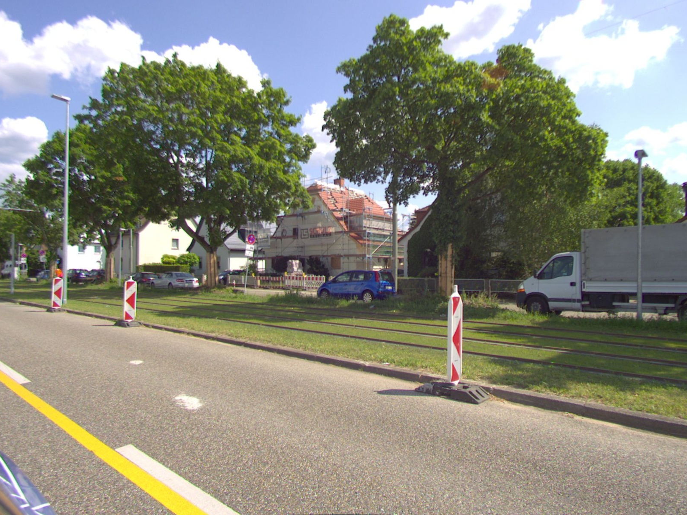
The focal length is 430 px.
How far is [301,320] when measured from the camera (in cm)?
1274

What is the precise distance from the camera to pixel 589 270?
13.1 metres

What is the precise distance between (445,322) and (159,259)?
58260mm

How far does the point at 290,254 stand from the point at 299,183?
16921 millimetres

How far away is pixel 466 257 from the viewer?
25785mm

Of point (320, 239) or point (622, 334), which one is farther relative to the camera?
point (320, 239)

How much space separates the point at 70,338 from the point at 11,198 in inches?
1861

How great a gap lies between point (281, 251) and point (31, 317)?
98.9 feet

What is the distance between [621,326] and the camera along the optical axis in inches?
430

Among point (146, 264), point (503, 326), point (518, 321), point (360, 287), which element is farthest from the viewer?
point (146, 264)

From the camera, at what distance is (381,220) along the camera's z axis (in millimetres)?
40500

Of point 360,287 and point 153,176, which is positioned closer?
point 360,287

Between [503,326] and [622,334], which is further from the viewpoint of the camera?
[503,326]

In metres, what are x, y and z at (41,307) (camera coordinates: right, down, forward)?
(-12.28, 2.00, 17.50)

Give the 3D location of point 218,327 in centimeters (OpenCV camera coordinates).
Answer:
(-318, 173, 1096)

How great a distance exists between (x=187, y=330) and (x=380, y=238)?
27.9 m

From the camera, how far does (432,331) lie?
1071 cm

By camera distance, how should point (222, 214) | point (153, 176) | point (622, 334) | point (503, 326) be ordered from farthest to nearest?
point (222, 214) > point (153, 176) > point (503, 326) > point (622, 334)

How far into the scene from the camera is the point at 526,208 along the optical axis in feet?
70.2

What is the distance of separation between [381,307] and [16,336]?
1102 centimetres

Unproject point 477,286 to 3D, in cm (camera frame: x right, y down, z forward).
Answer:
(756, 159, 2421)

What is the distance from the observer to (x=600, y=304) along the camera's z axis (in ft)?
42.3

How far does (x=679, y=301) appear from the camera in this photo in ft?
40.3
